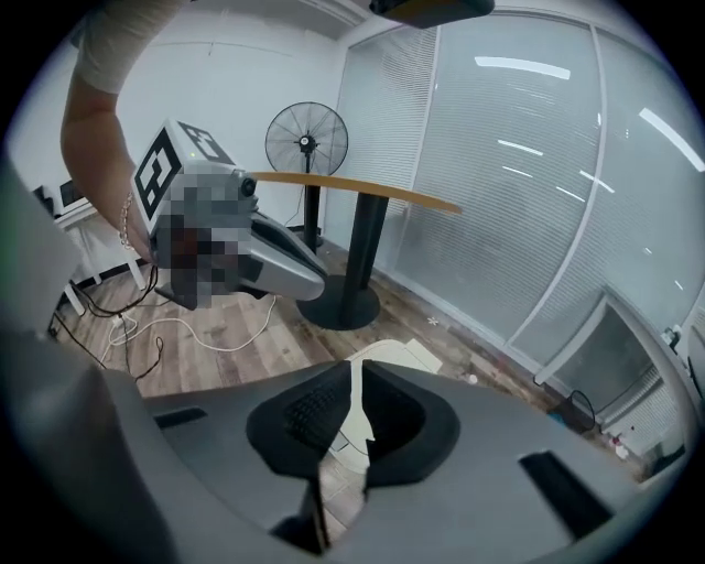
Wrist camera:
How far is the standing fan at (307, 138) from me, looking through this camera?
123.2 cm.
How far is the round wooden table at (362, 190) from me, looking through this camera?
34.4 cm.
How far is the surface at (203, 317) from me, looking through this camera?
76.2 cm.
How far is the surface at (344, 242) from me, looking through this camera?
180.7 cm.
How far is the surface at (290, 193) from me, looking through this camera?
167.4 cm.
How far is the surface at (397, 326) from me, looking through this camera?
100.0 cm.
